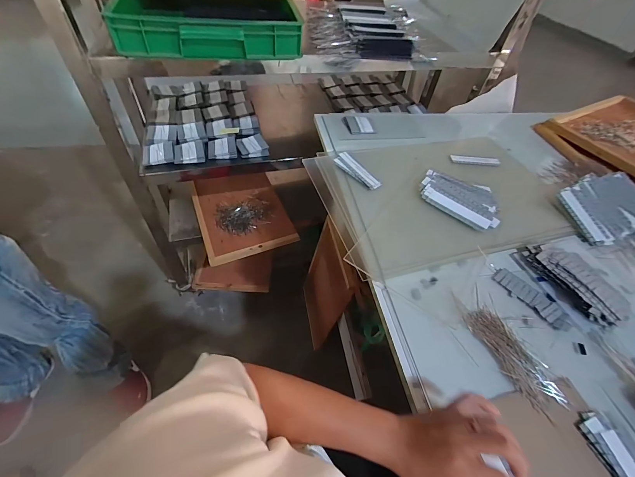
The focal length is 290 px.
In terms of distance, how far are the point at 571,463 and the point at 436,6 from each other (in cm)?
125.9

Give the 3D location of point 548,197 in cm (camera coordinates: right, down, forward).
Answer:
(51.1, -9.1, 65.0)

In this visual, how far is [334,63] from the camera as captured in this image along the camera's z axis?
3.042ft

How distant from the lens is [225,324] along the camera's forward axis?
48.98 inches

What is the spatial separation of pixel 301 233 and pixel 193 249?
18.14 inches

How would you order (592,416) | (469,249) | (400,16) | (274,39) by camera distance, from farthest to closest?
(400,16) > (274,39) > (469,249) > (592,416)

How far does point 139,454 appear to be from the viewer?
0.174 meters

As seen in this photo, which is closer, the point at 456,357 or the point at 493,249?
the point at 456,357

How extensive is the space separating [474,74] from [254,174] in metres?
0.799

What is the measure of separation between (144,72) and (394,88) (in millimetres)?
902

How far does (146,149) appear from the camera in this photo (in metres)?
0.797

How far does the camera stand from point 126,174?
2.436 feet

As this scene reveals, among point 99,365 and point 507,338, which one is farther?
point 99,365

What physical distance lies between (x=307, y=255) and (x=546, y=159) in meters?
0.824

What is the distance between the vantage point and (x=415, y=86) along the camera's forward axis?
1.273 meters

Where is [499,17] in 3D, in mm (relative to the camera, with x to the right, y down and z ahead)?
(481, -583, 777)

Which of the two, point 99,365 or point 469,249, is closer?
point 469,249

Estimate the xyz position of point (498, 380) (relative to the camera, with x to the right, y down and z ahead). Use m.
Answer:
(0.248, 0.195, 0.404)

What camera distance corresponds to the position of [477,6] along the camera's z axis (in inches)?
33.86

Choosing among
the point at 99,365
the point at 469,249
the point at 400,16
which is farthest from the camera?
the point at 99,365

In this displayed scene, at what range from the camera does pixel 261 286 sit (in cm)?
113.3

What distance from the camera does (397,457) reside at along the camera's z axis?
0.989 feet

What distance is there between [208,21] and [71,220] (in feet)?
4.794
